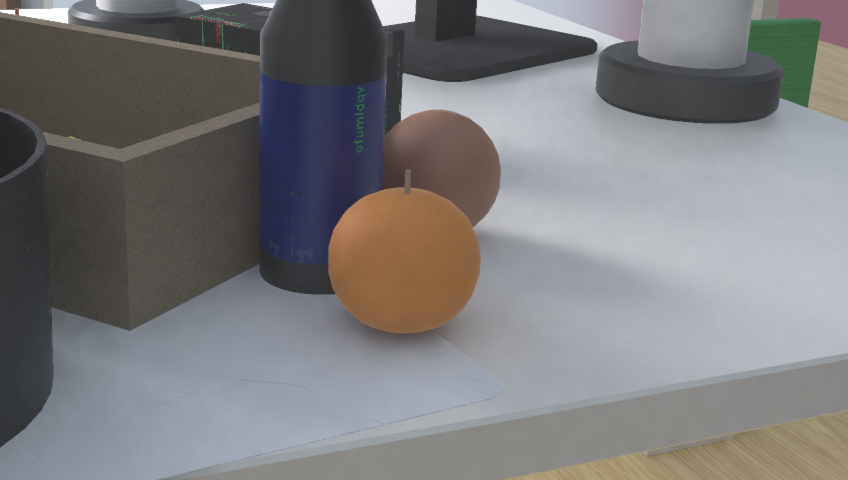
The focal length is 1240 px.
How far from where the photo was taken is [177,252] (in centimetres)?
54.6

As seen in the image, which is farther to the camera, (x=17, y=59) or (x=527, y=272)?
(x=17, y=59)

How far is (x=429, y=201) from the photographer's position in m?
0.52

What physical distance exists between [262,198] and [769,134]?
451 mm

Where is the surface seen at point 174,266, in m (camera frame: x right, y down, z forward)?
(-0.110, 0.012, 0.546)

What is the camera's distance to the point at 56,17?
116.7cm

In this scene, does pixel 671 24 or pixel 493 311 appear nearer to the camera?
pixel 493 311

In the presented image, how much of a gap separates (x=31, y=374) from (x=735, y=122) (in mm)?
609

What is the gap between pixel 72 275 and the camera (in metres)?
0.53

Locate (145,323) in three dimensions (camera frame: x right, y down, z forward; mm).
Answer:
(-120, 36, 535)

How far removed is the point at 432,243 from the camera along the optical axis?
19.95 inches

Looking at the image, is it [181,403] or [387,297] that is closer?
[181,403]

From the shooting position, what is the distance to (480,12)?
51.21 inches

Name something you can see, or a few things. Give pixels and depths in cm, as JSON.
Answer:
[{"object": "ball", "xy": [444, 160], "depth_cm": 61.4}]

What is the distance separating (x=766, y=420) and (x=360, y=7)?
25.0cm

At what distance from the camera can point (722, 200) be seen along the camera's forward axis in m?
0.74

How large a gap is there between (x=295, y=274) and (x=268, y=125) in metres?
0.07

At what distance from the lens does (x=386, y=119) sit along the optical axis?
0.81 meters
